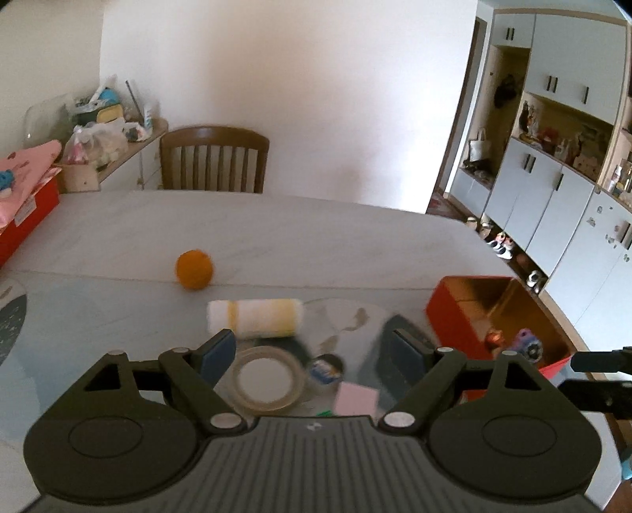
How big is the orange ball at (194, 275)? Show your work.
Actual span ≈ 5.4 cm
Edges: (193, 249), (195, 290)
Span in pixels = √((195 - 193)² + (290 - 249)²) = 41 px
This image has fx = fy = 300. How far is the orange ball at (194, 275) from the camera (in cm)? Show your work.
Depth = focal length × actual span / span in pixels = 300 × 5.4 / 41 = 39.5 cm
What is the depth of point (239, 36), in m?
0.873
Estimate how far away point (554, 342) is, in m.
0.328
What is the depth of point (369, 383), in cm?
31.0
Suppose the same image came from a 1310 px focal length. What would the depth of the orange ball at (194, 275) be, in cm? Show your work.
Depth = focal length × actual span / span in pixels = 1310 × 5.4 / 41 = 172.5 cm
